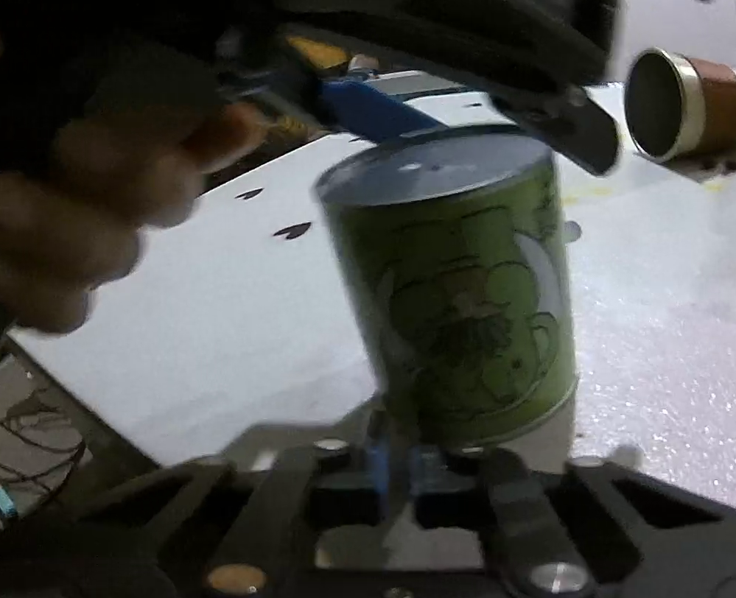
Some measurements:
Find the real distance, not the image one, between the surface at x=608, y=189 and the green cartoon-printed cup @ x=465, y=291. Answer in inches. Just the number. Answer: 9.1
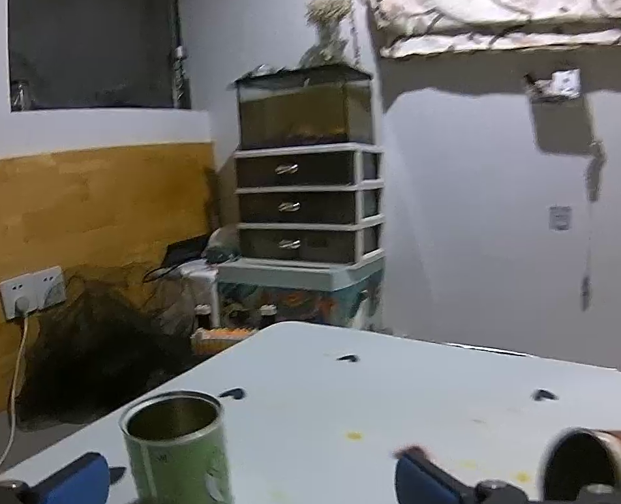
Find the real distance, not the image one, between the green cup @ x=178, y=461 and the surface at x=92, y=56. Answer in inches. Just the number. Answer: 48.1
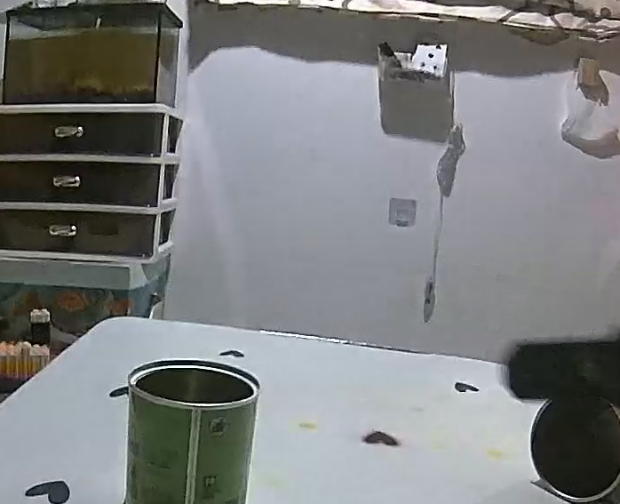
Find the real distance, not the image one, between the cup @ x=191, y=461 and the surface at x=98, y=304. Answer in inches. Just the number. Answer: 31.7
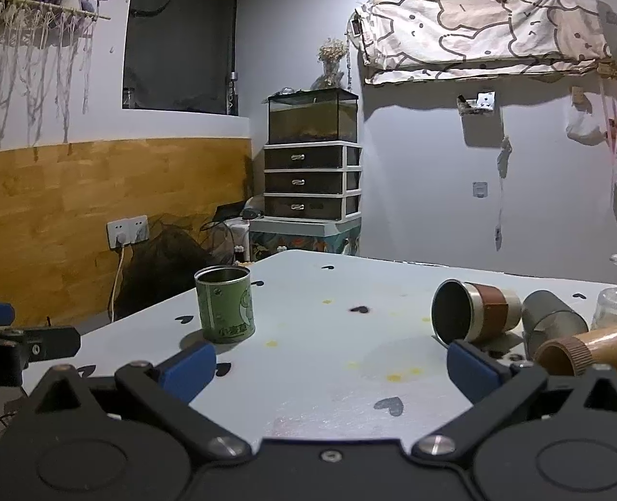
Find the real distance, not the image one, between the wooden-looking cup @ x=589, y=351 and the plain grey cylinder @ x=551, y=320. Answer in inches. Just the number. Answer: 3.0
